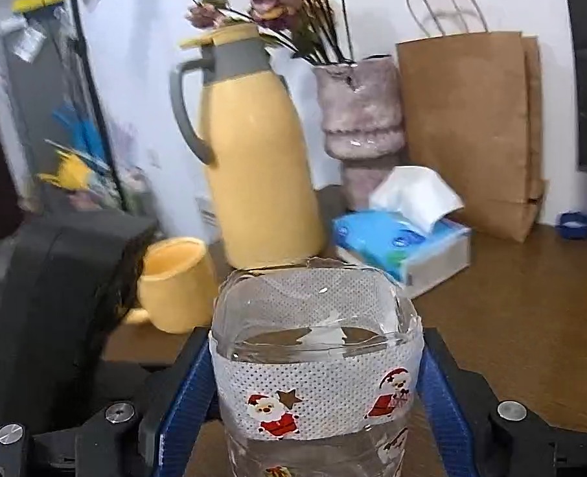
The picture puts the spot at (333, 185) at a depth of 0.762 meters.
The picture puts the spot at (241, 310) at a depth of 0.126 meters.
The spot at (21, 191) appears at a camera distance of 3.420 meters.
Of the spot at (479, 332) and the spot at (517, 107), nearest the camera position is the spot at (479, 332).
